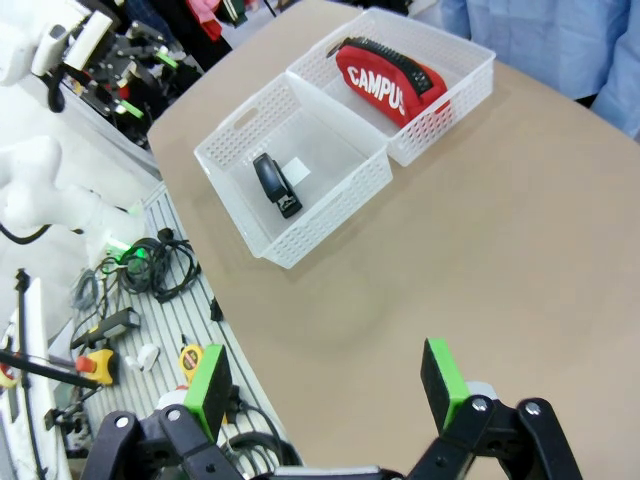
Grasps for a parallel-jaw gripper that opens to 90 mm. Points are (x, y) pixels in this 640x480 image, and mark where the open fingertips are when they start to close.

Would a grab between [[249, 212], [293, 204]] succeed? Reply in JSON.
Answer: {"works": false, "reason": "blocked"}

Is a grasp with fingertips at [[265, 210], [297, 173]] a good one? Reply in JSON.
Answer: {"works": true}

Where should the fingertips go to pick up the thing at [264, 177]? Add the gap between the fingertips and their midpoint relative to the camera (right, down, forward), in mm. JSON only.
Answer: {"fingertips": [[255, 187], [298, 179]], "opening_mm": 79, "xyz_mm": [-68, -99, 562]}

